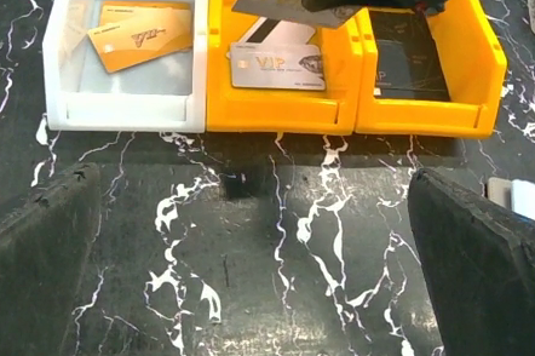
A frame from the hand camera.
How far apart are the fingertips and the silvery credit card at [282, 67]? Give it in meters. A rough figure will do.

around 0.35m

